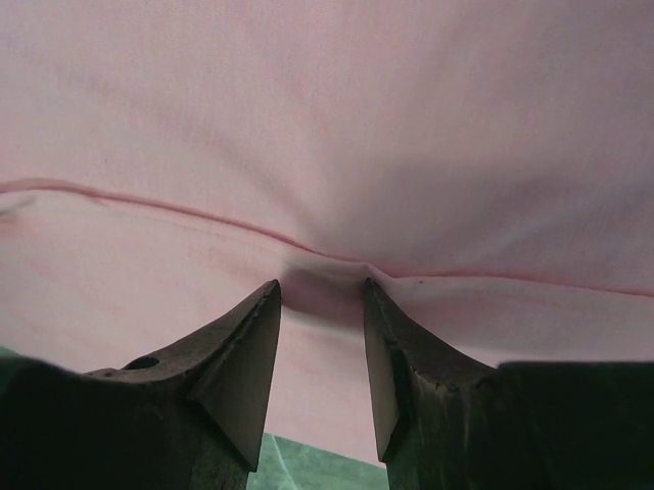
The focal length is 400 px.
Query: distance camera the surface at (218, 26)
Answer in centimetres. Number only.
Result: 12.0
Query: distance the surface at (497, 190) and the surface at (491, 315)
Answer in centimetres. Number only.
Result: 4.6
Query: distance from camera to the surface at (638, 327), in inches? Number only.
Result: 5.0
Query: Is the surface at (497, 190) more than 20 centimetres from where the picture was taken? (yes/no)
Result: No.
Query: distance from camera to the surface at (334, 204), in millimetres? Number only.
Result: 136
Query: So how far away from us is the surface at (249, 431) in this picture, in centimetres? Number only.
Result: 10.2
